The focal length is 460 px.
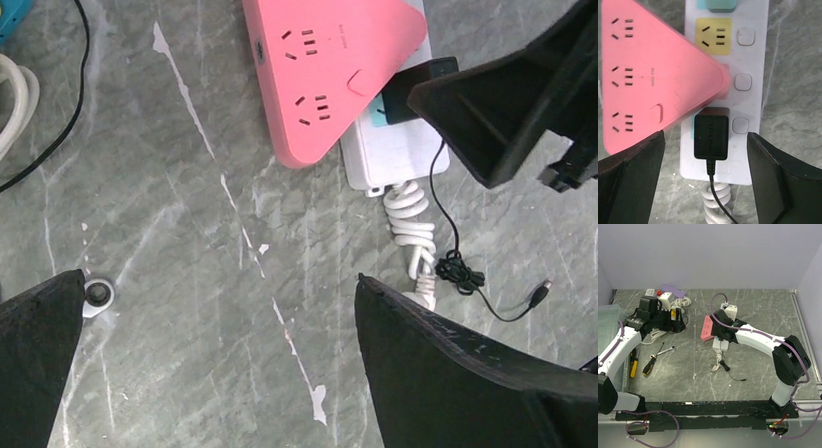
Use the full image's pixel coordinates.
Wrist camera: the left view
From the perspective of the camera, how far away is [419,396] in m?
0.099

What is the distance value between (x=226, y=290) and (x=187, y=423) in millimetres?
99

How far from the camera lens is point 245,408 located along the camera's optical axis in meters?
0.344

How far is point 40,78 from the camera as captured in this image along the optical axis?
0.912 feet

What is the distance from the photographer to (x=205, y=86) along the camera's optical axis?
326 mm

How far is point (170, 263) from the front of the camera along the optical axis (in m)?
0.317

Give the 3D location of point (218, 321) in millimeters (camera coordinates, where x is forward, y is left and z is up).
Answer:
(333, 59, -72)

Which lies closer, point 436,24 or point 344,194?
point 344,194

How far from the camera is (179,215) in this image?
1.048 ft

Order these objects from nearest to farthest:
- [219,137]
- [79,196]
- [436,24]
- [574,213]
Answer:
[79,196] < [219,137] < [436,24] < [574,213]

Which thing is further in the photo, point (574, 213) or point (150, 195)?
point (574, 213)

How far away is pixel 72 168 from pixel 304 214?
171 millimetres

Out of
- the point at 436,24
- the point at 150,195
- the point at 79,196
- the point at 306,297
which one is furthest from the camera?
the point at 436,24

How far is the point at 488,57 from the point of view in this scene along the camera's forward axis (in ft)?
1.440

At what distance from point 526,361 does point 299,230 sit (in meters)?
0.278

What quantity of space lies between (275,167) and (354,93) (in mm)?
79

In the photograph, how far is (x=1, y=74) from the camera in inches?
10.15

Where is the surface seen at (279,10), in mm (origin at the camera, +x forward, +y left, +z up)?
(291, 13, 134)

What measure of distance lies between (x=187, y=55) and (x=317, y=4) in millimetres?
94

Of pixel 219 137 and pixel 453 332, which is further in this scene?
pixel 219 137

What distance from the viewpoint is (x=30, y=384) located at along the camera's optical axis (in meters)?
0.102

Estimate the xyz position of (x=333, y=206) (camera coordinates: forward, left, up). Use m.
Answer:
(0.373, -0.026, 0.013)

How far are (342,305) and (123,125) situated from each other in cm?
21.6
